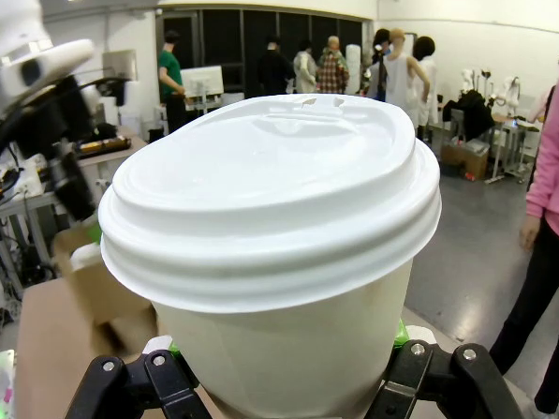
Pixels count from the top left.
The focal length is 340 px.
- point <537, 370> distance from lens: 129cm
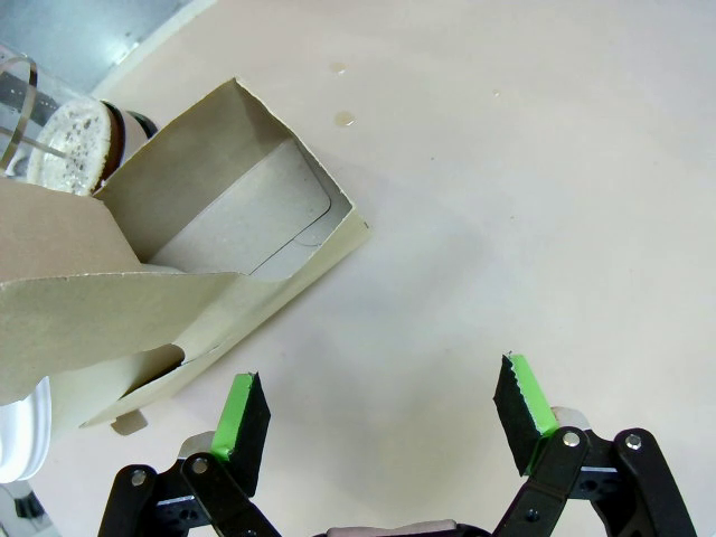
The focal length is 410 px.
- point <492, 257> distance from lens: 23cm
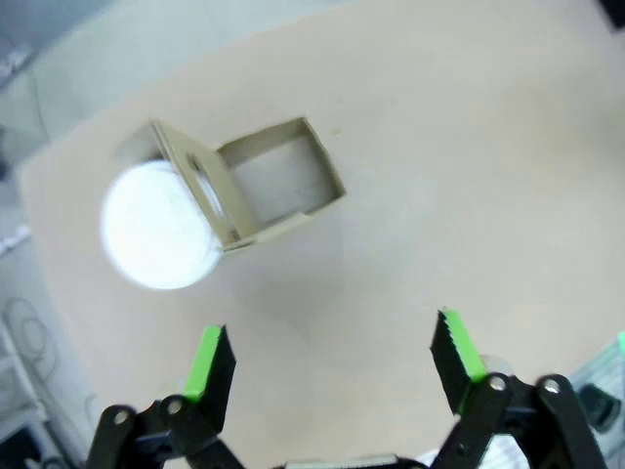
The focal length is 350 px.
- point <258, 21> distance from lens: 125cm
